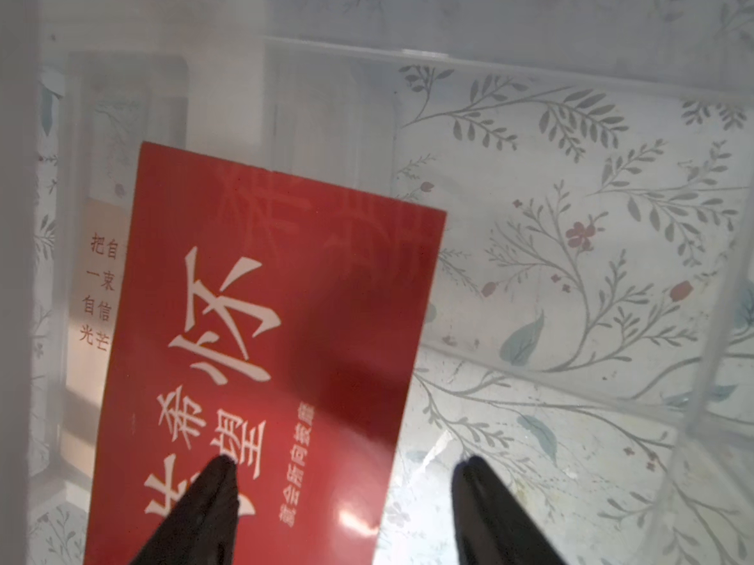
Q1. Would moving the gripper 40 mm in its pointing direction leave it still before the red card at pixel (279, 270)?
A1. No

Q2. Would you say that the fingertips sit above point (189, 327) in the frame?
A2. No

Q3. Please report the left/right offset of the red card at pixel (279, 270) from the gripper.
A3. Left by 1.9 cm

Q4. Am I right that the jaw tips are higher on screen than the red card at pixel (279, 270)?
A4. No

